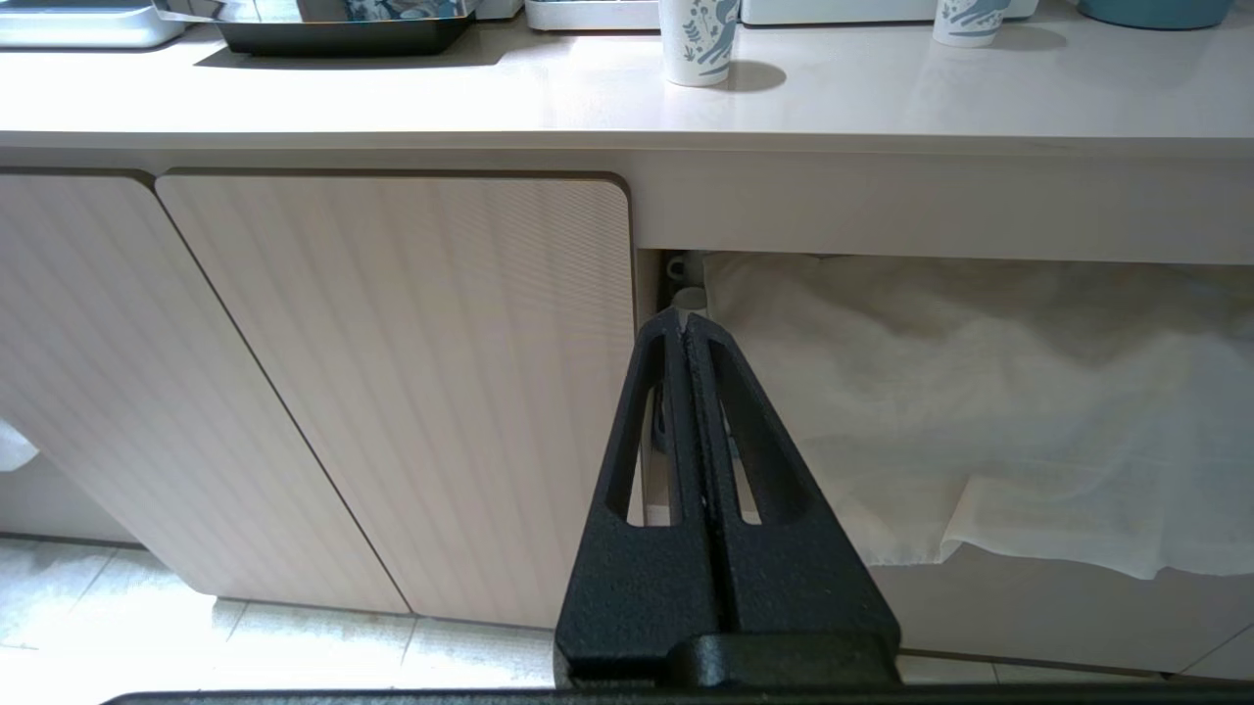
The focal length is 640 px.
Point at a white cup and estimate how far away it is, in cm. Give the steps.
Location: (686, 57)
Edge pixels: (662, 43), (732, 43)
Apparent span = 732 - 662 = 70 px
Physical span ≈ 5.5 cm
Depth = focal length * physical span / apparent span = 640 * 5.5 / 70 = 50.3 cm
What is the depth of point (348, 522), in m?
0.90
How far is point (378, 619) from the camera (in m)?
1.13
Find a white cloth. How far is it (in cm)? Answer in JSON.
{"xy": [1012, 398], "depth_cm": 73.3}
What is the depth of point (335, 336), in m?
0.64
